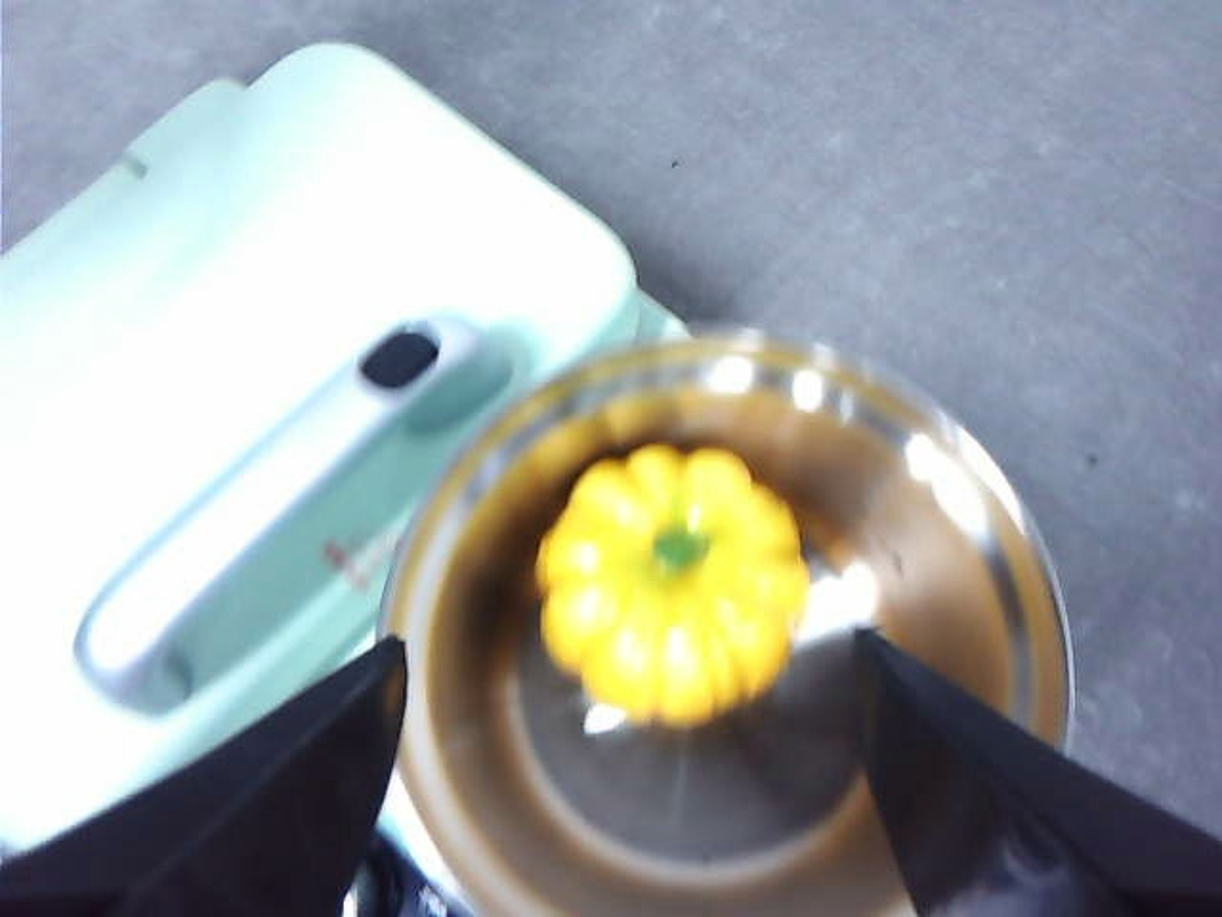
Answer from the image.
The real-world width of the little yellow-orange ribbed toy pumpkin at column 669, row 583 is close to 7.7 centimetres.
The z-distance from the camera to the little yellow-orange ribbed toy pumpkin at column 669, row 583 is 23.3 centimetres.
